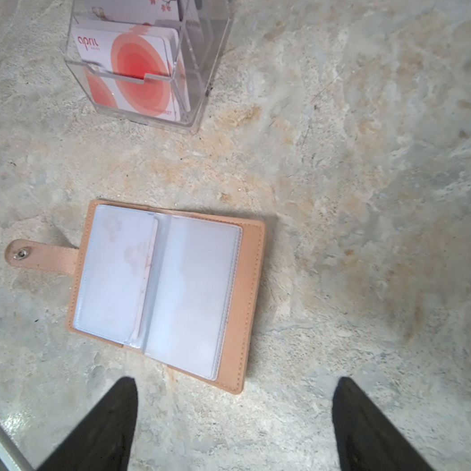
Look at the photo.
sideways move to the card holder @ (167, 292) ... 0.047 m to the left
the card holder @ (167, 292) approach depth from the fingertips ... 0.111 m
